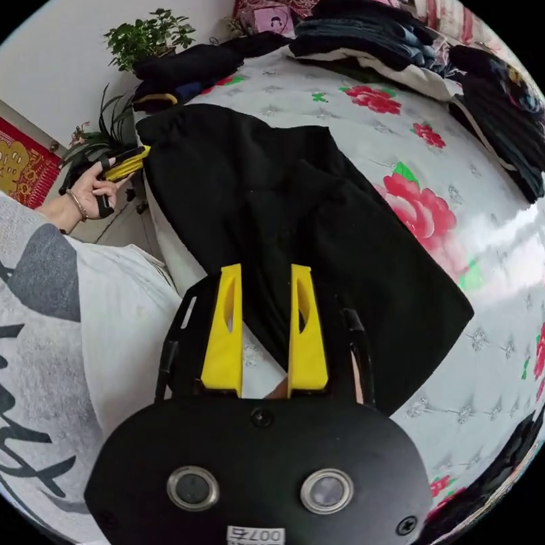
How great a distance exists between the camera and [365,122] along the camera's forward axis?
1.315ft

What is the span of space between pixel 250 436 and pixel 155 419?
0.095 ft

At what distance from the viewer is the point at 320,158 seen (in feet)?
1.197

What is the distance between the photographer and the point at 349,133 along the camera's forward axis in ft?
1.299

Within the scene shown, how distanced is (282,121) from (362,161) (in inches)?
10.06

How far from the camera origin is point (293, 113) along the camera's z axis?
444 mm

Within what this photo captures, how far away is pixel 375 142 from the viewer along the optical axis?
0.379m

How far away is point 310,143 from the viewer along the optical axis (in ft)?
1.236

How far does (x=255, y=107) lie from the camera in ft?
1.570

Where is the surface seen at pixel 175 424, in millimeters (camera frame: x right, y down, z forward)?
(-27, 45, 40)

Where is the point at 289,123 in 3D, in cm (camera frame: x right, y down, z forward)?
(5.6, -41.2, 43.3)

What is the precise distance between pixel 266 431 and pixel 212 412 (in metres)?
0.017

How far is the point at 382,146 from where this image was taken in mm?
373

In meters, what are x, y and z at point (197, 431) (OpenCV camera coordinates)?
(-0.020, 0.045, 0.039)

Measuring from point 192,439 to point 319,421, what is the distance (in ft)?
0.119

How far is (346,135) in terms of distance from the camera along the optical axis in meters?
0.395
